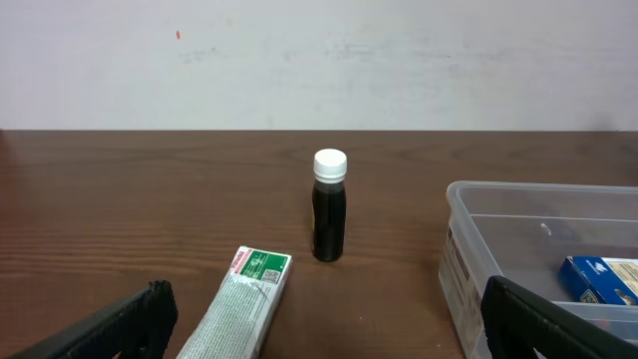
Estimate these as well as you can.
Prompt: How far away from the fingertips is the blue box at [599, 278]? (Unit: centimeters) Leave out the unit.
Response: 30.2

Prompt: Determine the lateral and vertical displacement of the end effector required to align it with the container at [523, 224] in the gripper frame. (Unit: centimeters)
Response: 18.8 right; 9.6 down

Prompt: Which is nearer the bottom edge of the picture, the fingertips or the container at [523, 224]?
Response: the fingertips

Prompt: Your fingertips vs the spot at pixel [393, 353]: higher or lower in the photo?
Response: higher

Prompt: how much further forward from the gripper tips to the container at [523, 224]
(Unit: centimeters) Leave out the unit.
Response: 17.9

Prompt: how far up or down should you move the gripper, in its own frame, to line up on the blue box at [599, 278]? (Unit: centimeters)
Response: 12.3 down

